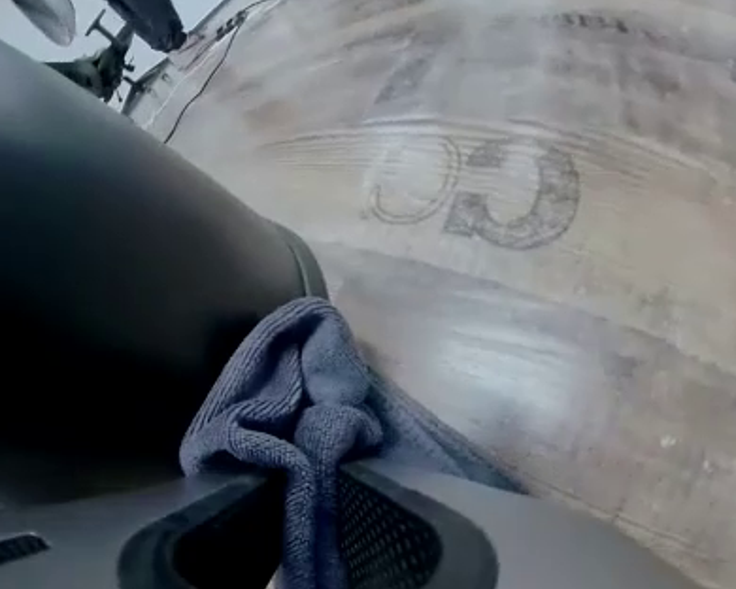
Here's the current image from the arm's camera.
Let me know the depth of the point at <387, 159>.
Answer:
6.8in
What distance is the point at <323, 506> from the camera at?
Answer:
3.5in
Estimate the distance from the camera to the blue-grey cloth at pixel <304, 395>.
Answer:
4.0in
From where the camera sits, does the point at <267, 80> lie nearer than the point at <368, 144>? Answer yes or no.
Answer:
no
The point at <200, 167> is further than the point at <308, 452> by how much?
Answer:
9.2in
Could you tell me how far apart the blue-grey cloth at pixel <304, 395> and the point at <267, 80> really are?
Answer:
16.8in
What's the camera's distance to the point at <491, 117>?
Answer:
6.0in
